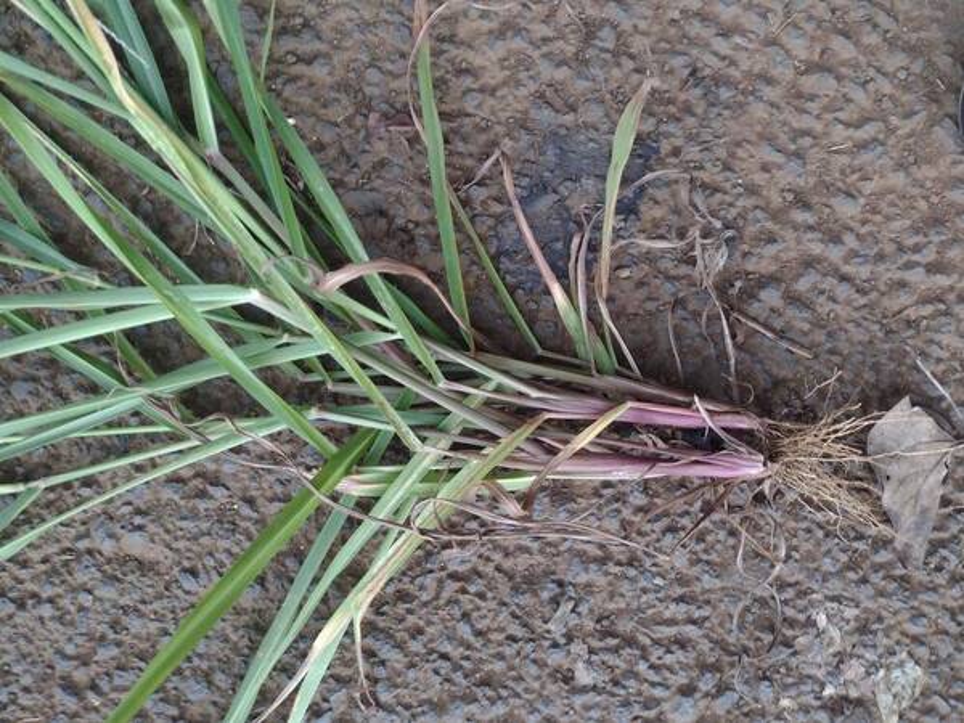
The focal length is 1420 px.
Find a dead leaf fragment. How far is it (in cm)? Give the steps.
Location: (910, 474)
Edges: (906, 397), (914, 566)
Size in pixels = sqrt((914 - 906)^2 + (566 - 397)^2) = 169 px
True size ≈ 9.3 cm
Depth = focal length * true size / size in pixels = 1420 * 9.3 / 169 = 78.1 cm
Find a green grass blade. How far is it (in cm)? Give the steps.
Location: (441, 180)
Edges: (421, 7), (469, 344)
Size in pixels = sqrt((469 - 421)^2 + (344 - 7)^2) = 340 px
True size ≈ 17.0 cm
Depth = focal length * true size / size in pixels = 1420 * 17.0 / 340 = 71.0 cm
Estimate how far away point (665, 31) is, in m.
0.783
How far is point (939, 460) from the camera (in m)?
0.783
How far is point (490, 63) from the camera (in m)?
0.786
